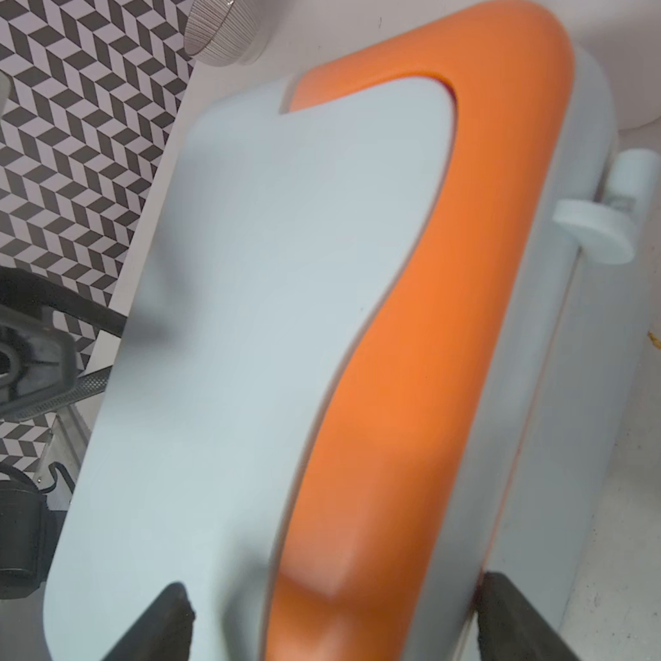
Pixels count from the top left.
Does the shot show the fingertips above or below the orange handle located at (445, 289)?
The fingertips appear below the orange handle located at (445, 289) in the shot.
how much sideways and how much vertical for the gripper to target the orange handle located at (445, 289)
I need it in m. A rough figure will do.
You point straight at the orange handle located at (445, 289) after moving 0.03m right and 0.06m up.
